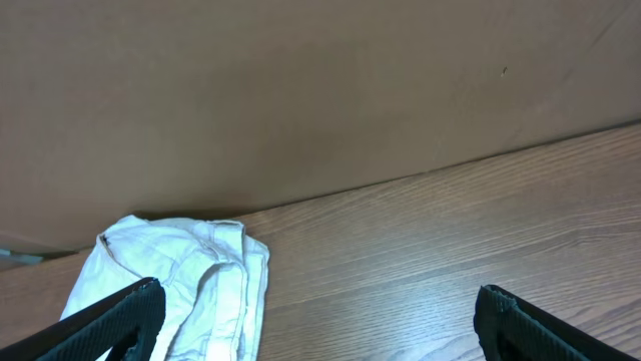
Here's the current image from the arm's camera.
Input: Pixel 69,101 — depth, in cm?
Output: 27.8
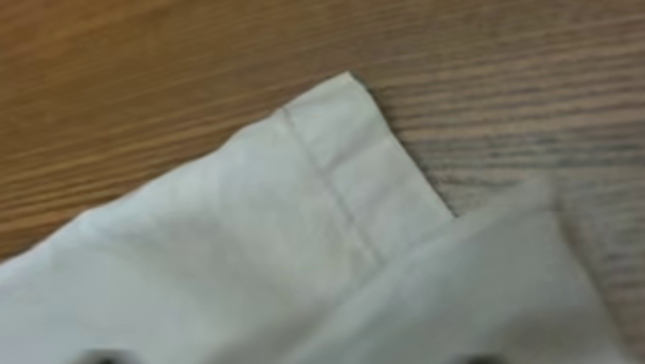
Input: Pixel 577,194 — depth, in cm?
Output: 20.2
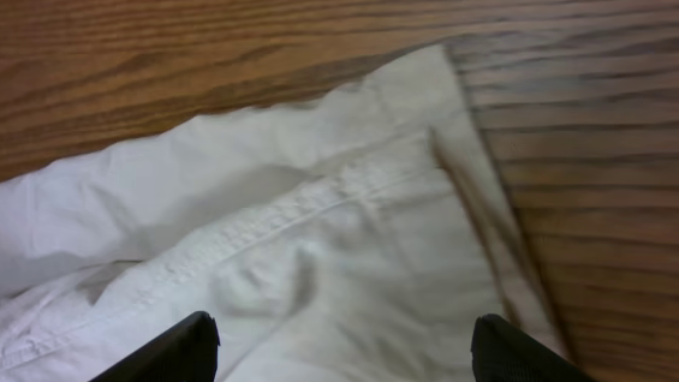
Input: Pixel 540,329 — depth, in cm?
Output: 14.9
